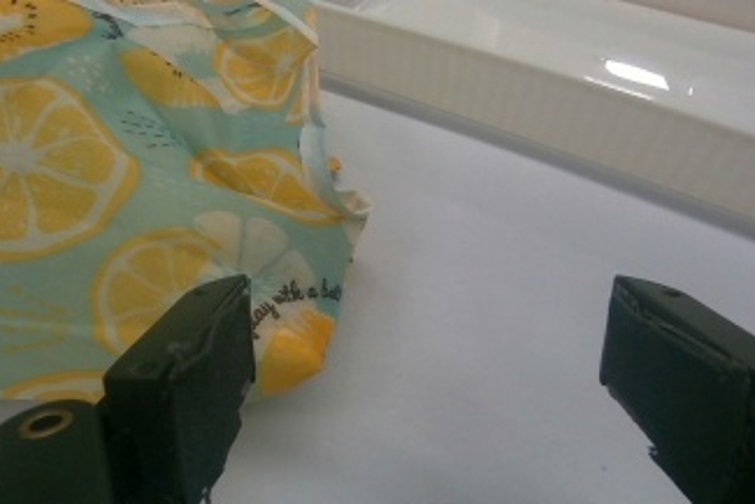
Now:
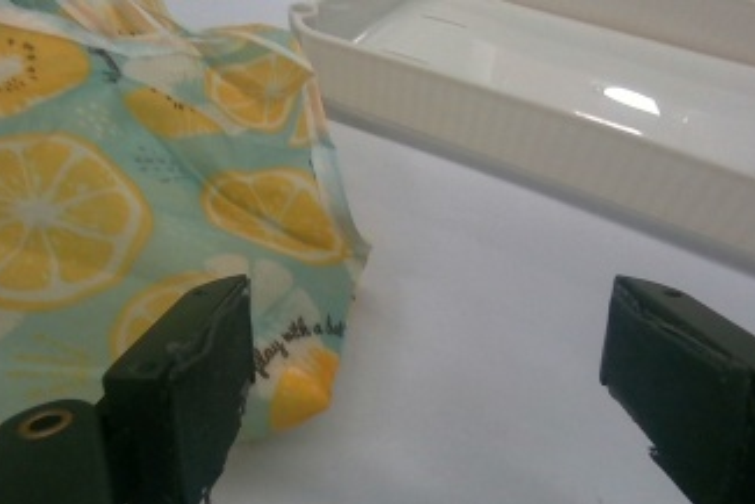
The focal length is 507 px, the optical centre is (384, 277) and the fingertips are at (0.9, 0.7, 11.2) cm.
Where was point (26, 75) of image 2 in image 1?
[24, 30]
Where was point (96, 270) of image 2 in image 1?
[76, 220]
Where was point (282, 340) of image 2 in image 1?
[272, 302]
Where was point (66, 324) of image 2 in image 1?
[44, 275]
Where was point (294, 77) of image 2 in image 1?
[303, 50]
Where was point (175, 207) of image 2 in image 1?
[163, 160]
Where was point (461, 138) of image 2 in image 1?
[461, 107]
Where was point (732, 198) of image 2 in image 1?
[740, 163]
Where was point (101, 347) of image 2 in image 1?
[80, 302]
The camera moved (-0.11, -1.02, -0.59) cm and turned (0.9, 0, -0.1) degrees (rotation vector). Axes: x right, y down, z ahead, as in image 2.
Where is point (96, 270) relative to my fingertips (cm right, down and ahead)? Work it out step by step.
Same point in image 1: (76, 220)
Lens distortion: small
With the camera's turn undone = (76, 220) rotated by (-0.9, 0, 0.1) degrees = (77, 228)
Disparity in y = 228 - 270 = -42 px
Pixels from centre = 228 - 277 = -49 px
Depth = (focal length * move down - pixels from centre * move ahead) / disparity = (507 * (-1.02) - (-49) * (-0.59)) / (-42) = (-517.14 - 28.91) / (-42) = -546.05 / (-42) = 13.0 cm
Right of the camera = (x - centre x) * depth / focal length = (96 - 384) * 13.0 / 507 = -7.4 cm
Down from the camera = (y - centre y) * depth / focal length = (270 - 277) * 13.0 / 507 = -0.2 cm
Offset = (right, down, depth) - fingertips = (-7.4, -0.2, 13.0) - (0.9, 0.7, 11.2) = (-8.3, -0.9, 1.8) cm
Would the fingertips close on that exact spot? no
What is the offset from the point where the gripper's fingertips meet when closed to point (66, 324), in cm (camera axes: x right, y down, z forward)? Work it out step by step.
Same point in image 1: (44, 275)
Lens distortion: small
With the camera's turn undone = (44, 275) rotated by (-0.9, 0, 0.1) degrees = (44, 282)
Disparity in y = 282 - 324 = -42 px
Pixels from centre = 282 - 277 = 5 px
Depth = (focal length * move down - pixels from centre * move ahead) / disparity = (507 * (-1.02) - 5 * (-0.59)) / (-42) = (-517.14 - (-2.95)) / (-42) = -514.19 / (-42) = 12.2 cm
Right of the camera = (x - centre x) * depth / focal length = (66 - 384) * 12.2 / 507 = -7.7 cm
Down from the camera = (y - centre y) * depth / focal length = (324 - 277) * 12.2 / 507 = 1.1 cm
Offset = (right, down, depth) - fingertips = (-7.7, 1.1, 12.2) - (0.9, 0.7, 11.2) = (-8.6, 0.4, 1.0) cm
Would the fingertips close on that exact spot? no
